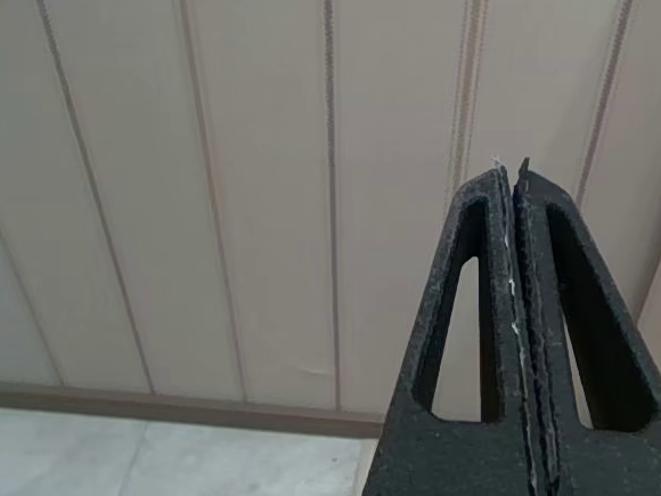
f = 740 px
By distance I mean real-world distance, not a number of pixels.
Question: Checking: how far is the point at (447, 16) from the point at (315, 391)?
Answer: About 518 millimeters.

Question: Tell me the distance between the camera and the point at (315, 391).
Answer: Estimated at 937 millimeters.

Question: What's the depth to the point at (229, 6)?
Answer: 615 millimeters.

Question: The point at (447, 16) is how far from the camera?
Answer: Approximately 584 millimeters.

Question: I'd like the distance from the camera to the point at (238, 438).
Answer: The camera is 976 millimeters from the point at (238, 438).

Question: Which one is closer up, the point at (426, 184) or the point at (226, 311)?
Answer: the point at (426, 184)

